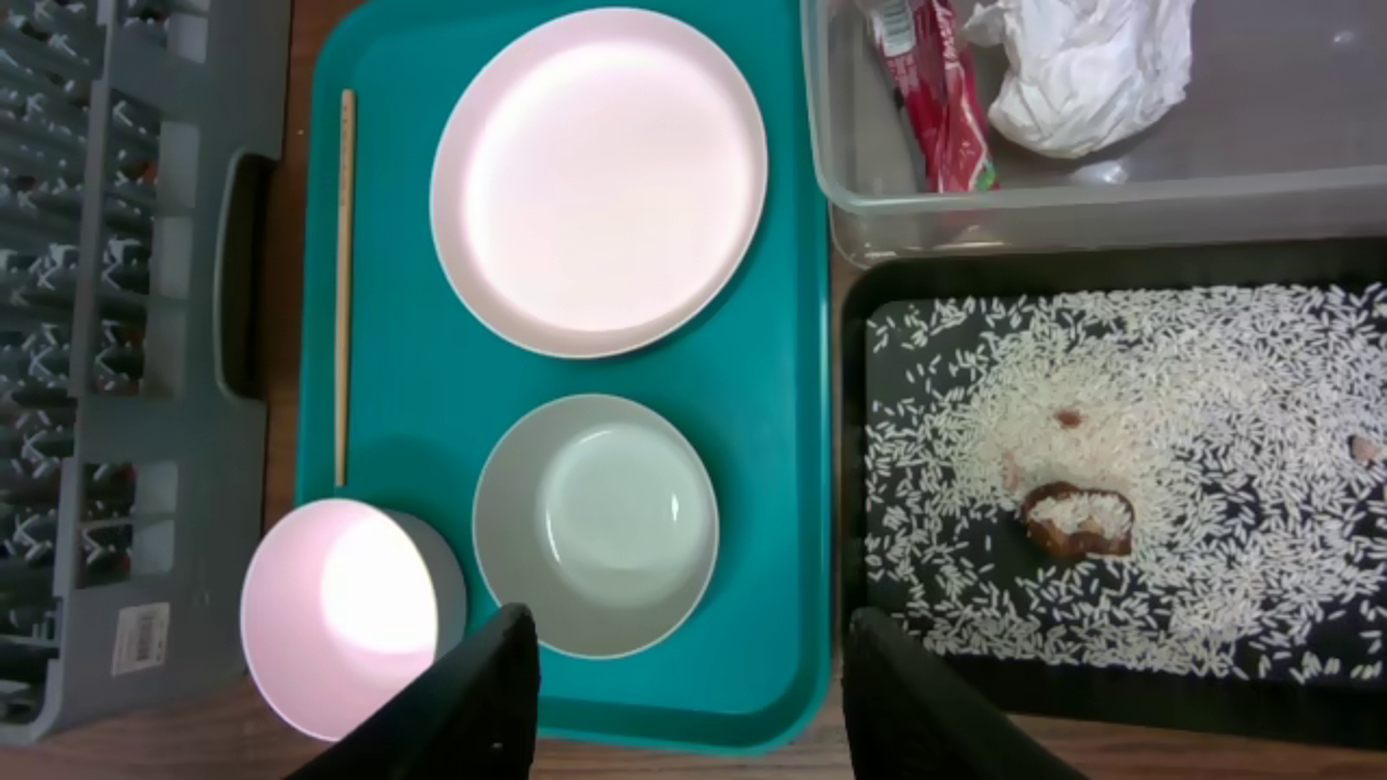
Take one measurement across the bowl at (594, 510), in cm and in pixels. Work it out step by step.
Actual size ≈ 12.7 cm
Edge pixels: (505, 434), (687, 617)
Apparent size = √((687 - 505)² + (617 - 434)²) = 258 px
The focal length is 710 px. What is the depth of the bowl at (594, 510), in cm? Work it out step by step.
Depth = focal length × actual size / apparent size = 710 × 12.7 / 258 = 34.9 cm
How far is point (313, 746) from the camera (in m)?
0.408
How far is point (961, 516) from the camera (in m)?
0.325
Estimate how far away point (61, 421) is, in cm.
35.2
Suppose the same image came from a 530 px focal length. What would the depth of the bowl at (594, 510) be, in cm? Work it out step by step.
Depth = focal length × actual size / apparent size = 530 × 12.7 / 258 = 26.1 cm
